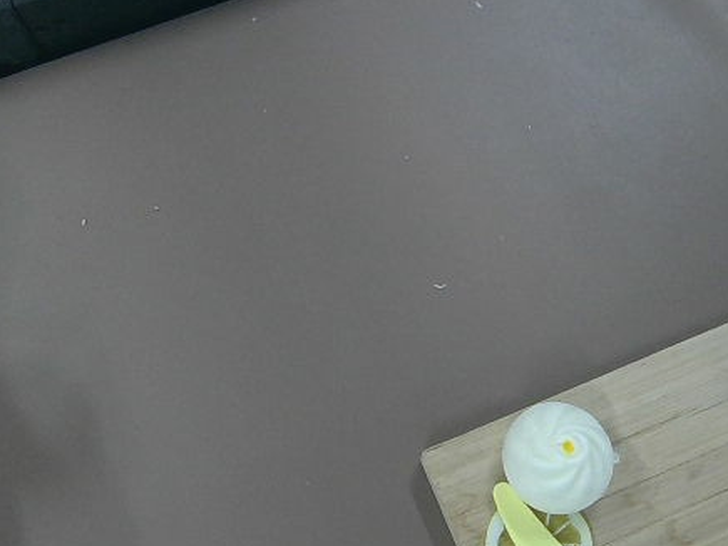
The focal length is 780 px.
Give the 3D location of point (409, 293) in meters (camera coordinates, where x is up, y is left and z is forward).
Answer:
(-0.013, -0.028, 0.486)

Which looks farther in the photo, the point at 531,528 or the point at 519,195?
the point at 519,195

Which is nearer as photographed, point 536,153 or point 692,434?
point 692,434

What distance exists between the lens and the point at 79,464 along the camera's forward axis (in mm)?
457

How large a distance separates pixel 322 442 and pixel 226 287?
117 millimetres

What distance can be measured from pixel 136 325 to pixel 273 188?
0.123 m

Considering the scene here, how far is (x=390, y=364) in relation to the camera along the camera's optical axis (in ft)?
1.540

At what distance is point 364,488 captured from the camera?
442 mm

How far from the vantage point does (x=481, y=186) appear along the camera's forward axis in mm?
512

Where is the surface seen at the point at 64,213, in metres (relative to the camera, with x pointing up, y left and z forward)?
(0.038, 0.193, 0.520)

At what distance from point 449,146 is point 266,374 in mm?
194

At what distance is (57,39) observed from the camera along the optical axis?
0.557m

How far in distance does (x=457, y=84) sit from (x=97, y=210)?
25.4cm

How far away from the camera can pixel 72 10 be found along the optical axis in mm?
542

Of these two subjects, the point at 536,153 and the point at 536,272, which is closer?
the point at 536,272

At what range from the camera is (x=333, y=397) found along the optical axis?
1.520 ft

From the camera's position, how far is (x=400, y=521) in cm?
43.3

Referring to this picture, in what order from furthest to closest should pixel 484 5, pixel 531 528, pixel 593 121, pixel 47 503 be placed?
pixel 484 5
pixel 593 121
pixel 47 503
pixel 531 528

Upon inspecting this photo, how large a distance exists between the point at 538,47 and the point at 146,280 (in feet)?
1.019

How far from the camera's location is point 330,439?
0.454m

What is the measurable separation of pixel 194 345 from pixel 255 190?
0.111m

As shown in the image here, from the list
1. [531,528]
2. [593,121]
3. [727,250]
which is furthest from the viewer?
[593,121]

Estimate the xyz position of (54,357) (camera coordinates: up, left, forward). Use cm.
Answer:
(-5.2, 18.7, 48.3)
